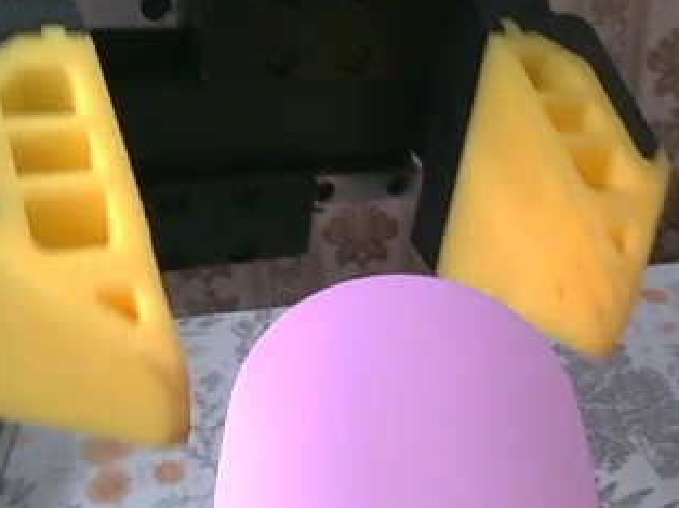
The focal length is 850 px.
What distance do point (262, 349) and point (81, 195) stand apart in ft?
0.134

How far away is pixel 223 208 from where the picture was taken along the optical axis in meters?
0.182

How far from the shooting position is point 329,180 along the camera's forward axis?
18.8 cm

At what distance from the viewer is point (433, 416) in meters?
0.087

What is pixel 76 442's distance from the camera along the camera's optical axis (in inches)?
23.08

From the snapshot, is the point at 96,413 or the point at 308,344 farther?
the point at 96,413

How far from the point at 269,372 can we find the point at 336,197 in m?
0.102

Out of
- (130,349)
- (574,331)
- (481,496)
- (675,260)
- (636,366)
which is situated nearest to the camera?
(481,496)

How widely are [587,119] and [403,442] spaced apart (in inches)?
3.58

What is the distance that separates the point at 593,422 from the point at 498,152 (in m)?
0.442

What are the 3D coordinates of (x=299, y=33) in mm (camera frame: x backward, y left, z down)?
(-170, 8, -43)

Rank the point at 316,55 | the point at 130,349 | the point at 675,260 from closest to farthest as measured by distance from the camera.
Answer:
1. the point at 130,349
2. the point at 316,55
3. the point at 675,260

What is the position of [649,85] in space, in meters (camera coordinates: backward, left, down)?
(-0.715, -0.266, -0.144)

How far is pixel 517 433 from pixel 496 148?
0.282 ft

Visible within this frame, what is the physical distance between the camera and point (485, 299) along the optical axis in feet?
0.323

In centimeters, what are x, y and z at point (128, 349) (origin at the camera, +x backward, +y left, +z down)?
(-10.9, 2.7, 1.2)

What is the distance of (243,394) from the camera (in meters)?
0.092

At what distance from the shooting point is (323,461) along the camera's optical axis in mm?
84

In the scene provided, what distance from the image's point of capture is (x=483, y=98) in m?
0.163

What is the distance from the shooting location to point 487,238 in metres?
0.170

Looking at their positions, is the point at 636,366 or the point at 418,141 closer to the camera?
the point at 418,141

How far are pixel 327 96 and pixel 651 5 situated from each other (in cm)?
58.6
